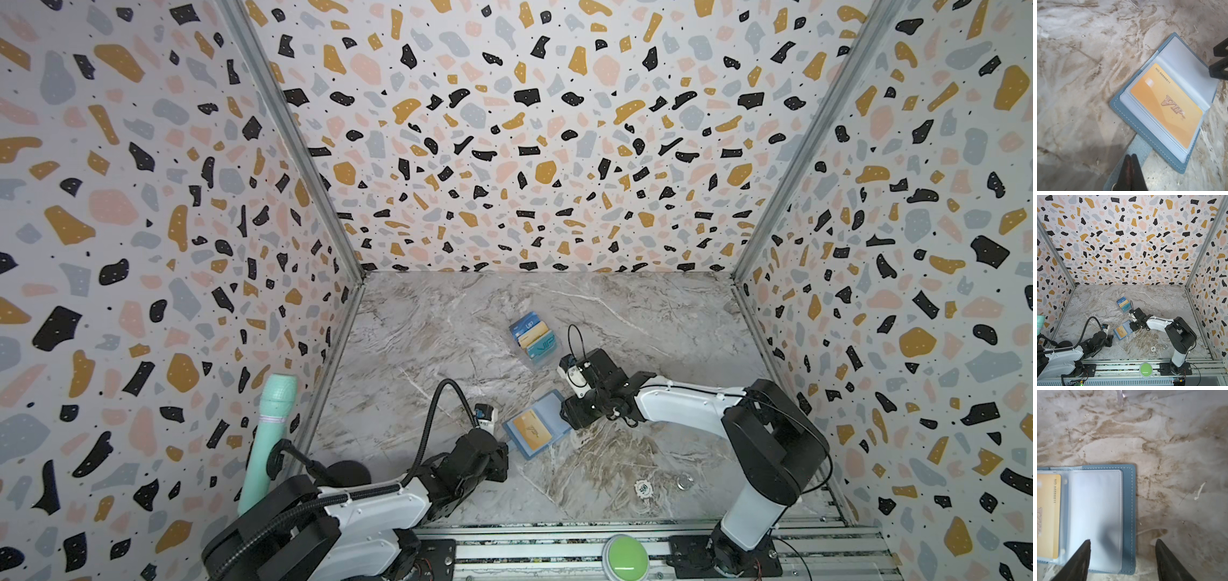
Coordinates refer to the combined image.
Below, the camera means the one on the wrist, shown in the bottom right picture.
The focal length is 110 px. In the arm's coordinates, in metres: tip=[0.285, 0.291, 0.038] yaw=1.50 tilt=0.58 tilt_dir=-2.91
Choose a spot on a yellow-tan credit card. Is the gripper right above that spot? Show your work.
Yellow-tan credit card: pixel (1039, 515)
Where the gripper would land: (1124, 539)
Offset right in the picture ≈ -0.096 m
Offset up in the picture ≈ 0.020 m
Picture right, in the arm's axes = (cos(yaw), sin(yaw)) = (cos(1.50), sin(1.50)) = (0.071, 0.997)
Picture up, in the arm's axes = (-sin(yaw), cos(yaw)) = (-0.997, 0.071)
Move = offset right * picture right + offset up * picture up = -0.096 * (0.071, 0.997) + 0.020 * (-0.997, 0.071) = (-0.027, -0.094) m
Target = tip + move = (0.285, 0.291) + (-0.027, -0.094) = (0.258, 0.197) m
Distance to move = sqrt((-0.027)^2 + (-0.094)^2) = 0.098 m
Lined up (within 0.02 m)? 0.098 >= 0.02, so no
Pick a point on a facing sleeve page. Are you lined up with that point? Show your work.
Facing sleeve page: pixel (1095, 509)
Where the gripper would land: (1124, 539)
Offset right in the picture ≈ -0.030 m
Offset up in the picture ≈ 0.028 m
Picture right, in the arm's axes = (cos(yaw), sin(yaw)) = (cos(1.50), sin(1.50)) = (0.071, 0.997)
Picture up, in the arm's axes = (-sin(yaw), cos(yaw)) = (-0.997, 0.071)
Move = offset right * picture right + offset up * picture up = -0.030 * (0.071, 0.997) + 0.028 * (-0.997, 0.071) = (-0.030, -0.028) m
Target = tip + move = (0.285, 0.291) + (-0.030, -0.028) = (0.255, 0.263) m
Distance to move = sqrt((-0.030)^2 + (-0.028)^2) = 0.041 m
Lined up (within 0.02 m)? 0.041 >= 0.02, so no
